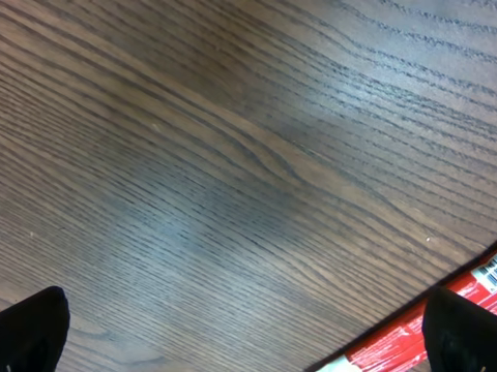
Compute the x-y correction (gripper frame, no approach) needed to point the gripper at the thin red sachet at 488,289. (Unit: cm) right: 12.8 centimetres and down: 5.0 centimetres
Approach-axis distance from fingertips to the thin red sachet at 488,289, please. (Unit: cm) 6.0 centimetres
